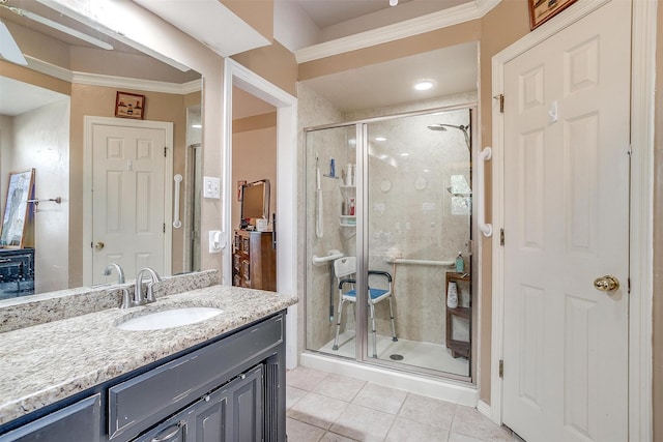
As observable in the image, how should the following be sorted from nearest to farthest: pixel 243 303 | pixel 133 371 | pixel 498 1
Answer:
pixel 133 371
pixel 243 303
pixel 498 1

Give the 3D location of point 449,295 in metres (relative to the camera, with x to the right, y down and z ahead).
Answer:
(1.00, 0.63, 2.69)

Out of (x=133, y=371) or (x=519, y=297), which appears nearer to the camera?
(x=133, y=371)

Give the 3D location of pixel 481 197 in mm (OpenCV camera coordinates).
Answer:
(938, -149, 1986)

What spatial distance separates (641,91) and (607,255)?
0.66 meters

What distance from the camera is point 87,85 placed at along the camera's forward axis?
4.15 feet

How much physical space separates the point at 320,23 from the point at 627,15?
7.79ft

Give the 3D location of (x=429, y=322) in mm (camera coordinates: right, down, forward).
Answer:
(906, 939, 2934)

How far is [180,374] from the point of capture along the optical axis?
958 millimetres

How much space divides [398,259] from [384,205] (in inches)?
20.4

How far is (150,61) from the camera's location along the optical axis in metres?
1.49

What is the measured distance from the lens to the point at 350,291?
110 inches

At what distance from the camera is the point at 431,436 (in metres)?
1.81

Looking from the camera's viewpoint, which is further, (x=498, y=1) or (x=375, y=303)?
(x=375, y=303)

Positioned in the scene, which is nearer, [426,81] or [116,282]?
[116,282]

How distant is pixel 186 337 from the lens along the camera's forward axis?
0.95m

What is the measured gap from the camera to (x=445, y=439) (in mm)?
1784

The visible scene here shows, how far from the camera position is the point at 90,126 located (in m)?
1.27

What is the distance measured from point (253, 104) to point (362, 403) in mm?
2964

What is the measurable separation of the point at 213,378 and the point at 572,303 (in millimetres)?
1623

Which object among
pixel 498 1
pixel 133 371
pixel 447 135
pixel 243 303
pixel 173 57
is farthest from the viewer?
pixel 447 135

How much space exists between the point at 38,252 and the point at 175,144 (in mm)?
726

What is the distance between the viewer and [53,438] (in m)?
0.68
